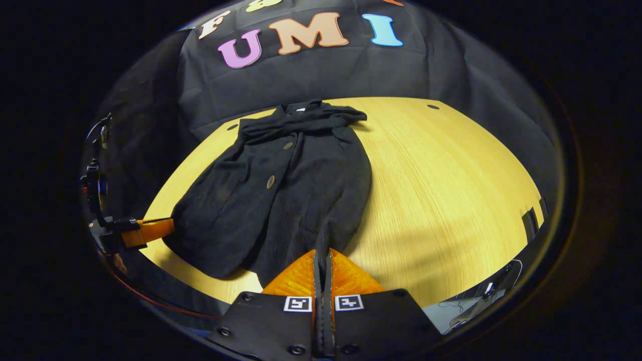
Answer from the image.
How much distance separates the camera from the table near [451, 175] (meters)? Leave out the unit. 0.222
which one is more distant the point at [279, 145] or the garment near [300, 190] point at [279, 145]
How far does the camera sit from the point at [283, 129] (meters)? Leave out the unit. 0.363
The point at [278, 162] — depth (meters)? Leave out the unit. 0.289
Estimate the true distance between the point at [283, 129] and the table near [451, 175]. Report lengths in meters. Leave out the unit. 0.378
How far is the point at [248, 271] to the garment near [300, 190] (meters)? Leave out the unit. 0.146
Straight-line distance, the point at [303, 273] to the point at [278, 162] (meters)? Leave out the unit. 0.232
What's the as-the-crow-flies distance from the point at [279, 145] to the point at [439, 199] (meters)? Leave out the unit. 0.329
